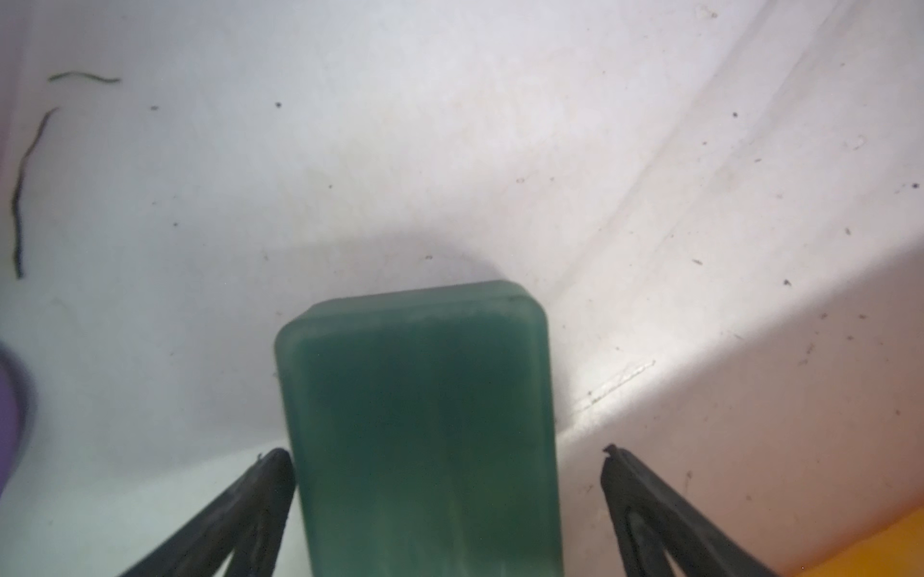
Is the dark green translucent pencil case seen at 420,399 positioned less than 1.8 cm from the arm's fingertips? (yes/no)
no

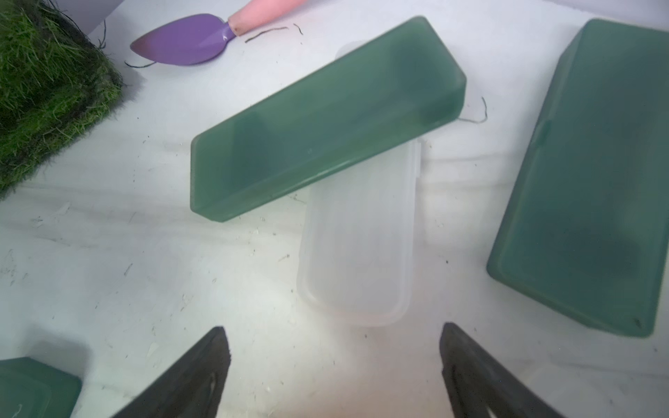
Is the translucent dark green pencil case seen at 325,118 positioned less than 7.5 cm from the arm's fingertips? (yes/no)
no

